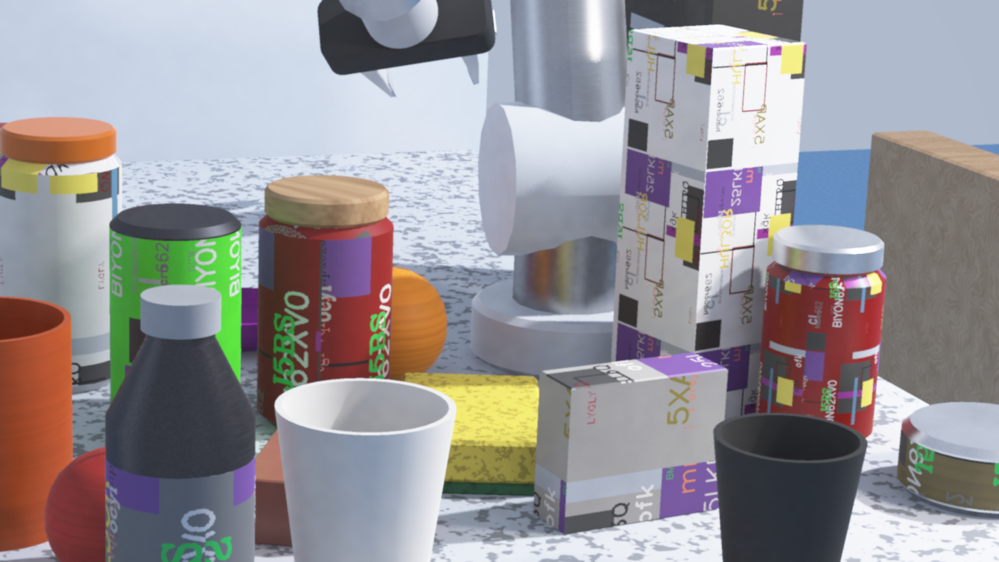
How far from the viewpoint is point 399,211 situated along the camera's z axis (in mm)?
1647

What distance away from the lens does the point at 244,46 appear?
1.798m

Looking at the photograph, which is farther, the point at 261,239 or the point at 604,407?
the point at 261,239

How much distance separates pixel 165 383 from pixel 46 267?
0.387m

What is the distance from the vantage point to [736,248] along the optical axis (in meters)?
1.146

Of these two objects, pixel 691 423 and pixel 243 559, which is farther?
pixel 691 423

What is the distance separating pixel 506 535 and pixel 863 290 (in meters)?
0.246

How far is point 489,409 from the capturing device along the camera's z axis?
1.092 m

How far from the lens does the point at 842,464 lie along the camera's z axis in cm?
89.3

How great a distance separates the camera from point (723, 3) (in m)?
1.264

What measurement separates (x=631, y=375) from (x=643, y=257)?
7.02 inches

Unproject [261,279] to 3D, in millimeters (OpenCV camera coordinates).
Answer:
(-125, -1, 1120)

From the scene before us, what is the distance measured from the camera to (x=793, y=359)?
1121 mm

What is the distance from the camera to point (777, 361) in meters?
1.128

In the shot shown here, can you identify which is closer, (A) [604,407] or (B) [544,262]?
(A) [604,407]

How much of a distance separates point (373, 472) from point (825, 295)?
13.06 inches

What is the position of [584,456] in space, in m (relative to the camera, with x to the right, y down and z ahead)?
(0.040, 0.082, 0.996)
